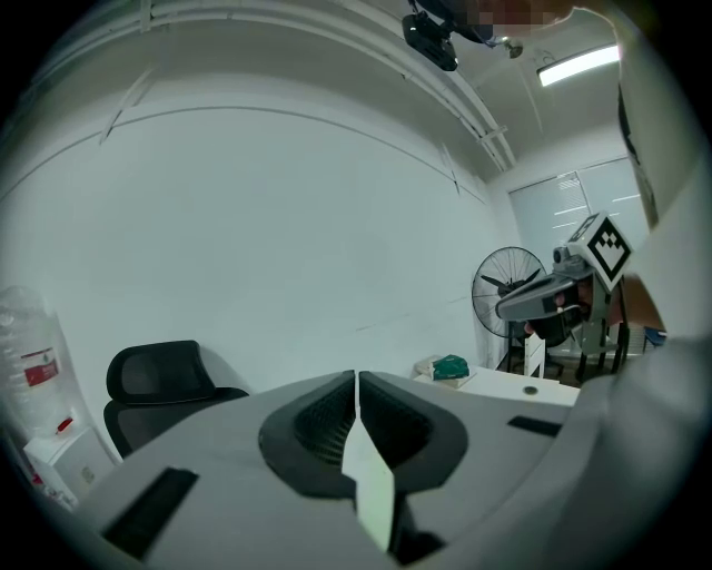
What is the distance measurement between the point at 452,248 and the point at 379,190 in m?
0.697

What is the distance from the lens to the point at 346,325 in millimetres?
669

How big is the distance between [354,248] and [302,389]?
26.75 inches

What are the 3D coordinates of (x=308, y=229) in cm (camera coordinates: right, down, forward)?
(-18.1, -22.0, 62.8)

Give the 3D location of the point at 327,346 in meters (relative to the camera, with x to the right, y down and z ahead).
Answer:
(-0.104, 0.235, 0.620)

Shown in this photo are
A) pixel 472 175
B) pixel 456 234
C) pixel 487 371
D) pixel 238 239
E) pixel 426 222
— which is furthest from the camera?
pixel 472 175

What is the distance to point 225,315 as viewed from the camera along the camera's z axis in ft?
1.500

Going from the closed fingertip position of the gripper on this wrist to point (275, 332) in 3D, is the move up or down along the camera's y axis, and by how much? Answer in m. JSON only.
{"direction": "down", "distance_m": 0.106}

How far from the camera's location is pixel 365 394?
0.309ft

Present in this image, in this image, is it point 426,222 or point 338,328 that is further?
point 426,222

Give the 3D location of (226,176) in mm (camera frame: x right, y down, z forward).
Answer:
(-482, -412, 471)

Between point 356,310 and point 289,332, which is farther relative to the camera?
point 356,310

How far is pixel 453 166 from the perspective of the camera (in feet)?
4.679

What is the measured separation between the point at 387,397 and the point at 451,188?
1749mm

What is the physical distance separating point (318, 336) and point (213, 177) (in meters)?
0.728

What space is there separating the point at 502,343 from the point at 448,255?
1.420 meters

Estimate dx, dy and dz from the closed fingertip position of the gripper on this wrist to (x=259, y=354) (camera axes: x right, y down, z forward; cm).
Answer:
(-32.7, 17.8, 38.8)

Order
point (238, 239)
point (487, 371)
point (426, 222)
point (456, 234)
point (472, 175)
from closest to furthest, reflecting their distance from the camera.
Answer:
point (238, 239)
point (487, 371)
point (426, 222)
point (456, 234)
point (472, 175)

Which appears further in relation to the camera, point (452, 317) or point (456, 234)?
point (456, 234)

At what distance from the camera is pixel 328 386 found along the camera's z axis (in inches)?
3.30

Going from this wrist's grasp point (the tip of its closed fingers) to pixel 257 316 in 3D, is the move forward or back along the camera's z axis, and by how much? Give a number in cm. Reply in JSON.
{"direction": "forward", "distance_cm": 40.0}

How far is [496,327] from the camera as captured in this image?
1242 millimetres

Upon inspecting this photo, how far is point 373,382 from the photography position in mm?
90

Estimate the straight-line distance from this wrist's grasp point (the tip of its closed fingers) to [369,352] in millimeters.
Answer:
646

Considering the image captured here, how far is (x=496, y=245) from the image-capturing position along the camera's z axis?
1755mm

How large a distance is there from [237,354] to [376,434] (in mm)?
564

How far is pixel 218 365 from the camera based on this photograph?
0.423 m
